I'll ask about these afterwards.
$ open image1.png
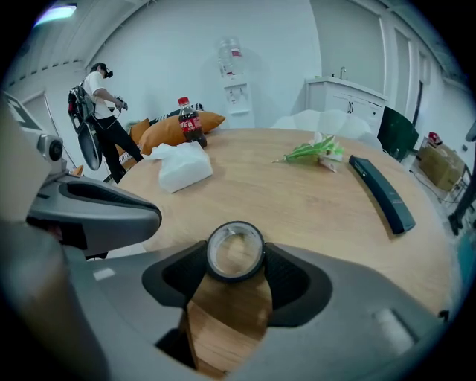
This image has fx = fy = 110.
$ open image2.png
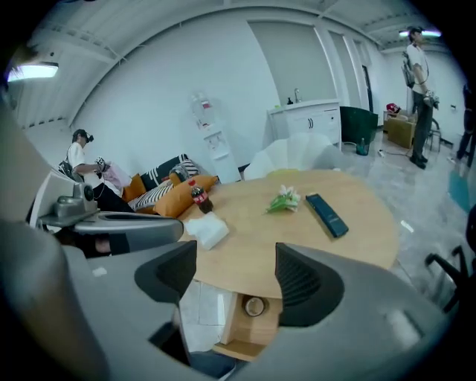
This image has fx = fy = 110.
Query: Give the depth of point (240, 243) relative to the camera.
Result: approx. 309 mm
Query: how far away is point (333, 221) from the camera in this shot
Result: approx. 231 mm
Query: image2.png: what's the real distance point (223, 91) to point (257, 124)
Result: approx. 685 mm
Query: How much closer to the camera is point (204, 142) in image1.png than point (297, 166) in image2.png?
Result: 687 mm
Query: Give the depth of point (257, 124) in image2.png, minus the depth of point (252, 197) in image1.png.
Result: 1369 mm
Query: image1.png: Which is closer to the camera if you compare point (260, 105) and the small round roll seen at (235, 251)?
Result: the small round roll seen at (235, 251)
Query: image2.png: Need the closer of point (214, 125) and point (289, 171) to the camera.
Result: point (289, 171)
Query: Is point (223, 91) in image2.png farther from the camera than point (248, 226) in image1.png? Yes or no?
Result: yes
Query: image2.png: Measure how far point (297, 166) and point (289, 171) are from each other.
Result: approx. 98 mm
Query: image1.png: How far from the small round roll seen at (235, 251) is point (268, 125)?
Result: approx. 1683 mm
